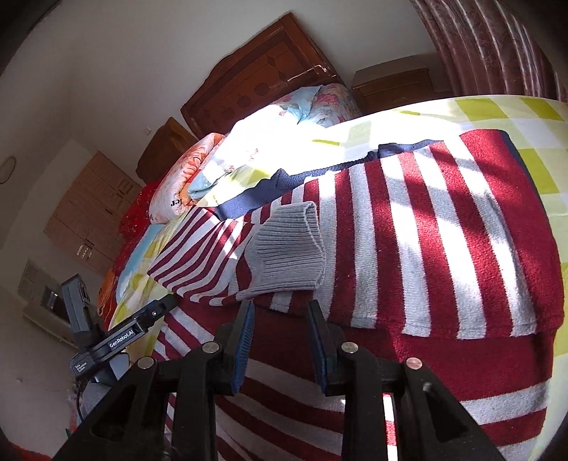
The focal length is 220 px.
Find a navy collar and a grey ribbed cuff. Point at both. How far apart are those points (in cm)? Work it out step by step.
Navy collar: at (248, 199), depth ≈ 31.0 cm
Grey ribbed cuff: at (284, 252), depth ≈ 16.7 cm
Gap in the image plane ≈ 8.8 cm
Depth gap = 31.0 − 16.7 = 14.3 cm
Distance = √(gap in the image plane² + depth gap²) = √(8.8² + 14.3²) = 16.8 cm
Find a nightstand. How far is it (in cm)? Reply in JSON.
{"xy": [394, 85], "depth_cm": 78.1}
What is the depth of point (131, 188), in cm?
351.0
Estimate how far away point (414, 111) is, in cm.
19.1
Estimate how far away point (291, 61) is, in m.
1.051
